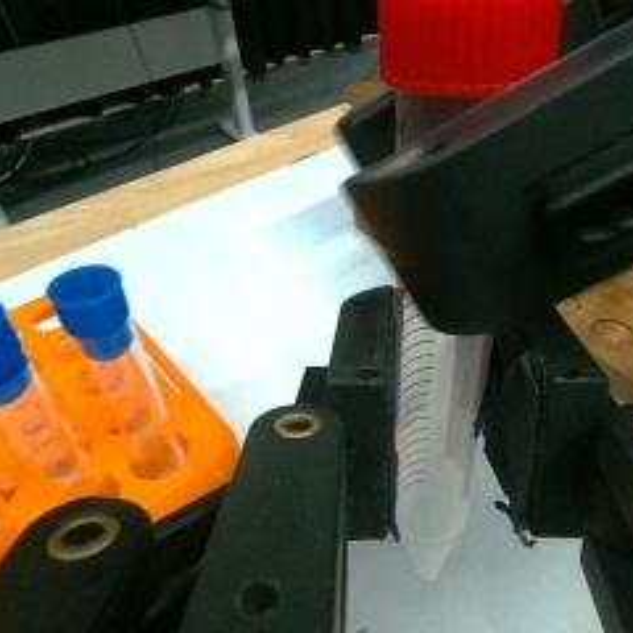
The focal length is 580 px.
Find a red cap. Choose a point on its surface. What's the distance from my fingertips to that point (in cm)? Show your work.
Where the fingertips would meet: at (436, 355), depth ≈ 11.4 cm
Red cap: at (462, 46), depth ≈ 6.3 cm
Forward = object depth − fingertip depth = 6.3 − 11.4 = -5.1 cm
Right of the fingertips ≈ -0.1 cm
Down from the fingertips ≈ -3.8 cm
Straight-line distance = √(forward² + right² + down²) = √((-5.1)² + (-0.1)² + (-3.8)²) = 6.4 cm
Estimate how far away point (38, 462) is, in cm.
14.5
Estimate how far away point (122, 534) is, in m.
0.058
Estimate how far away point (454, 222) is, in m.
0.063
